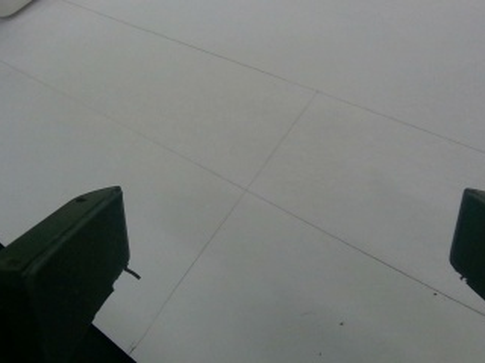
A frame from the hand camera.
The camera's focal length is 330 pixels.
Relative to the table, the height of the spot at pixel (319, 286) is 0 inches.
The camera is 7 inches above the table.
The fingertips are 3 inches off the table.
